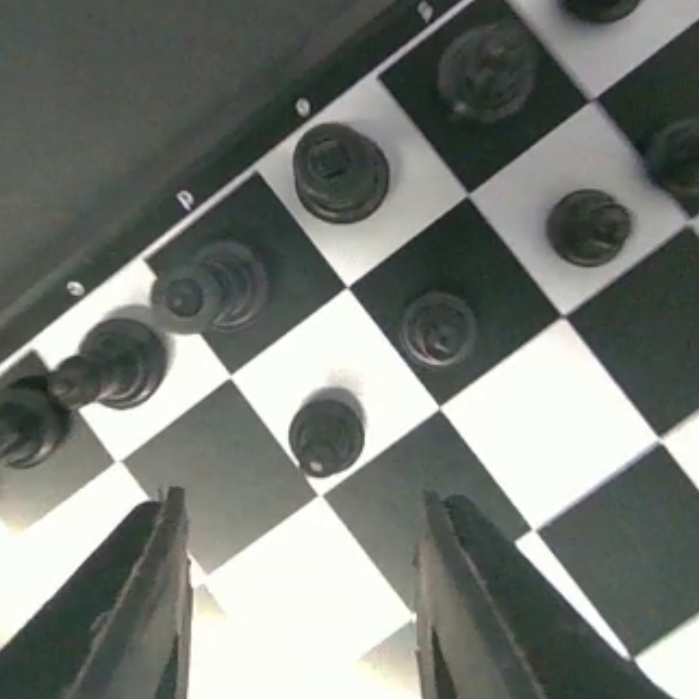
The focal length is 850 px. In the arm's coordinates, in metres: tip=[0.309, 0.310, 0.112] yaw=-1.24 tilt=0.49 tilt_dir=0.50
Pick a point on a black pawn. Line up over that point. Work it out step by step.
Black pawn: at (328, 428)
Going straight down, the gripper lands at: (335, 420)
Error right in the picture ≈ -0.001 m
Error up in the picture ≈ -0.002 m
Picture right, in the arm's axes = (cos(yaw), sin(yaw)) = (cos(-1.24), sin(-1.24)) = (0.325, -0.946)
Picture up, in the arm's axes = (-sin(yaw), cos(yaw)) = (0.946, 0.325)
Move = error right * picture right + error up * picture up = -0.001 * (0.325, -0.946) + (-0.002) * (0.946, 0.325) = (-0.002, 0.000) m
Target = tip + move = (0.309, 0.310) + (-0.002, 0.000) = (0.307, 0.310) m
Distance to move = sqrt((-0.002)^2 + 0.000^2) = 0.002 m
Already lined up (within 0.02 m)? 0.002 < 0.02, so yes
